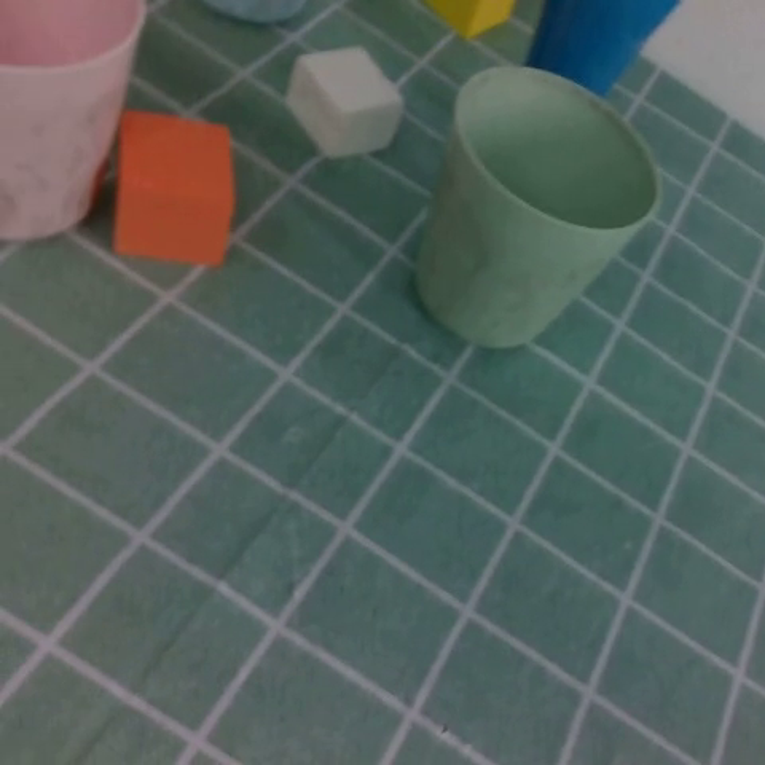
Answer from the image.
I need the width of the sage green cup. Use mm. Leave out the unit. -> 103
